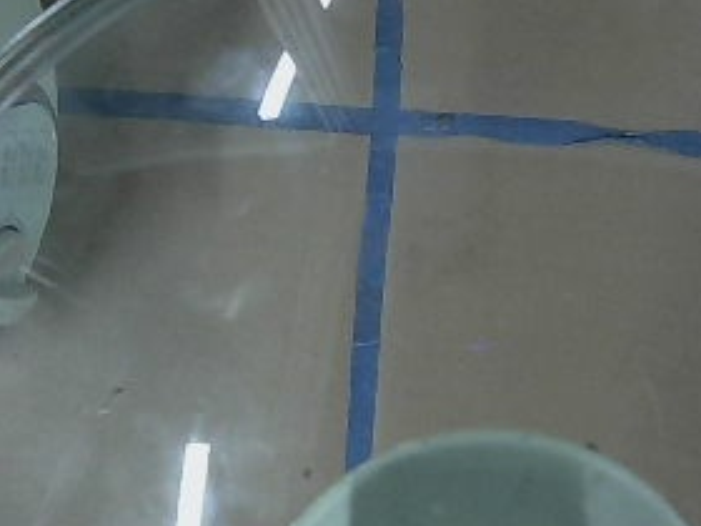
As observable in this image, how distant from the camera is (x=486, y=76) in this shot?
0.418 metres

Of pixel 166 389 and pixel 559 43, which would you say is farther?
pixel 166 389

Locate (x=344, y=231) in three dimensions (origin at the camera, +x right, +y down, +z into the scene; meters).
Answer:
(-0.002, -0.012, 0.433)

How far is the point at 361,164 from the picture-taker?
1.402 ft

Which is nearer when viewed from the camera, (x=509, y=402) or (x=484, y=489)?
(x=484, y=489)

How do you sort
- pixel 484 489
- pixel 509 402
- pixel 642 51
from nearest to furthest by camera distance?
pixel 484 489, pixel 642 51, pixel 509 402

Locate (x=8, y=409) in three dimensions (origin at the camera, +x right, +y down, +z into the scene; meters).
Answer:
(-0.122, 0.052, 0.425)

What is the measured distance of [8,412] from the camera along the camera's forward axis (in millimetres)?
425

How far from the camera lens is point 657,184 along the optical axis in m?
0.422

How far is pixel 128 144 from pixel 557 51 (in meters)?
0.157

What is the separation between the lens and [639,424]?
0.440m

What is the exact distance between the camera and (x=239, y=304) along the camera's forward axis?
1.435 feet

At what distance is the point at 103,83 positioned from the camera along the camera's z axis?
401mm

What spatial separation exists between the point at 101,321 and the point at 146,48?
0.335ft

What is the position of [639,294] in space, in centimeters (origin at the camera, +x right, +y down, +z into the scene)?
(10.8, 1.2, 43.1)

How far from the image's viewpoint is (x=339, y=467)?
449mm

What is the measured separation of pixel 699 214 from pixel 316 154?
14.4 centimetres

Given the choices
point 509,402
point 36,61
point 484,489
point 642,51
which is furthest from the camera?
point 509,402

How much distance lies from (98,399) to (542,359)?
0.543 feet

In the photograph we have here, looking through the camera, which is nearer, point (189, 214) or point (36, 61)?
point (36, 61)

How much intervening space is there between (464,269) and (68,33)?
23.4cm

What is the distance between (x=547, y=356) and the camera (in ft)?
1.434

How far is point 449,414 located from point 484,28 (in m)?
0.146
